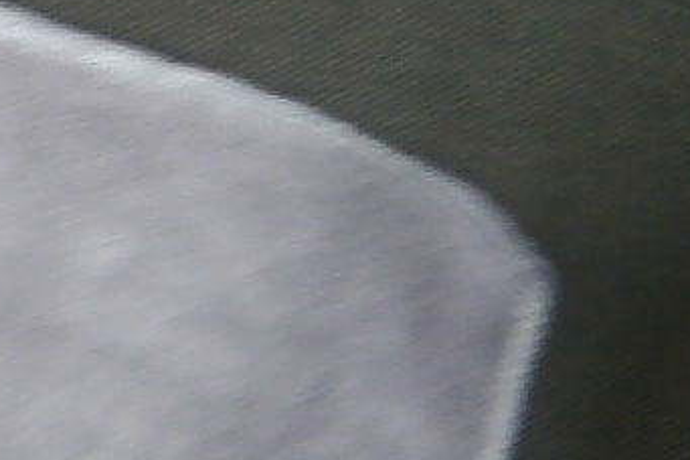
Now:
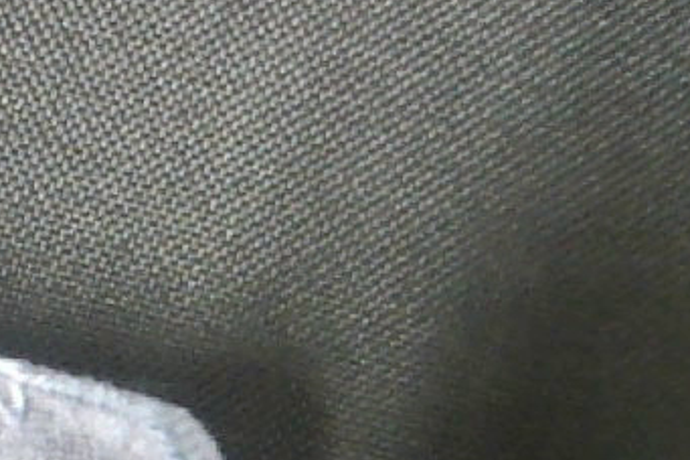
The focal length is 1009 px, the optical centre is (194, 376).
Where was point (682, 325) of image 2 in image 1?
out of view
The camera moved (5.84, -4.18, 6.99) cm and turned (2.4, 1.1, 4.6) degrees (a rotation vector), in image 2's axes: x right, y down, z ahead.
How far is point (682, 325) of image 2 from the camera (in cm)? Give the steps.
Match in image 1: out of view, so can't triangulate
Depth by eye ≈ 15.4 cm
